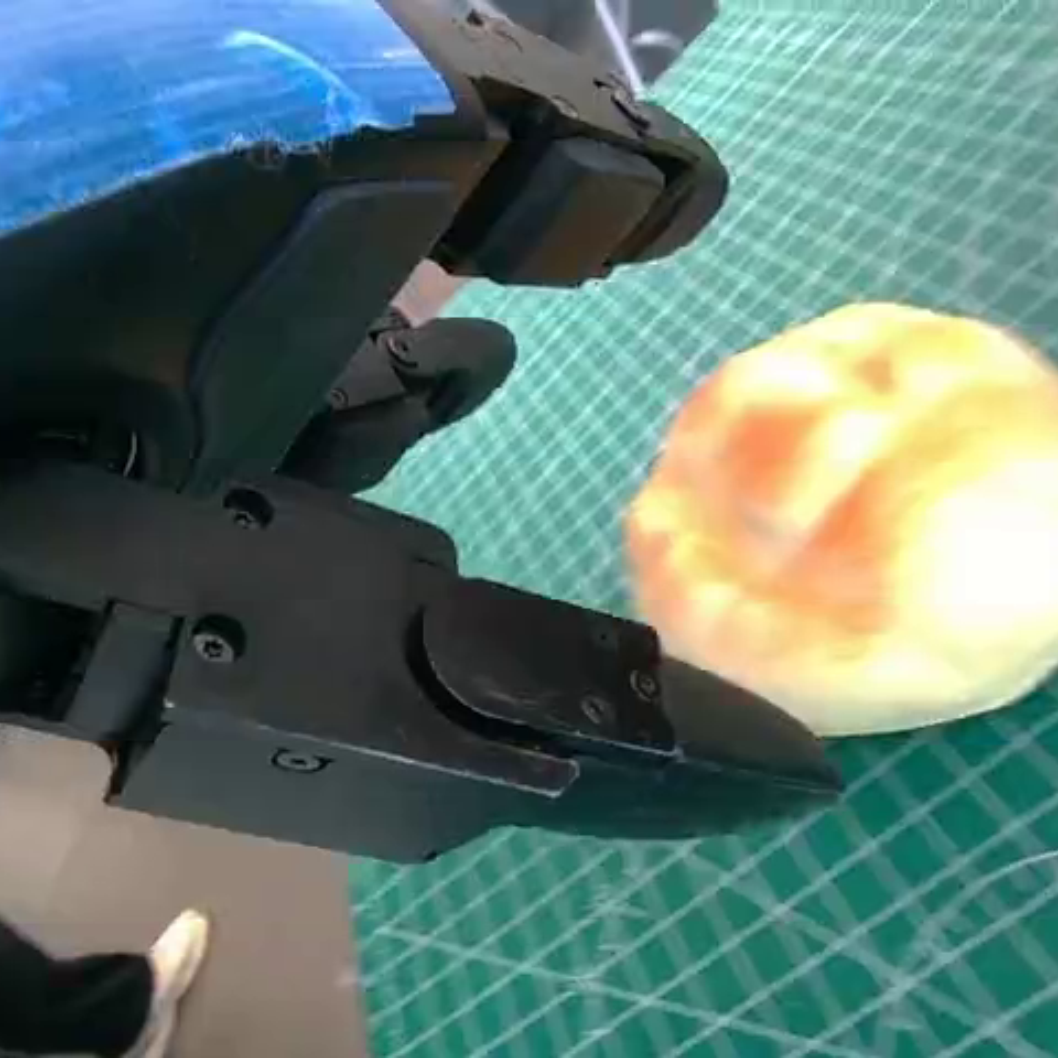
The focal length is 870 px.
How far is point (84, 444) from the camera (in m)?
0.068
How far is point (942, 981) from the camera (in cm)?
12.5
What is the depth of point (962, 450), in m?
0.127
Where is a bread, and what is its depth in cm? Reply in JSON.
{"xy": [865, 519], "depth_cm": 13.1}
